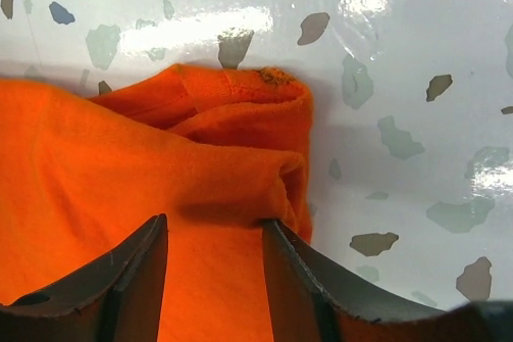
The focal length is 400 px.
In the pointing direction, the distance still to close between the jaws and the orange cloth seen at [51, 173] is 42 mm.
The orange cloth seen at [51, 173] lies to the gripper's left.
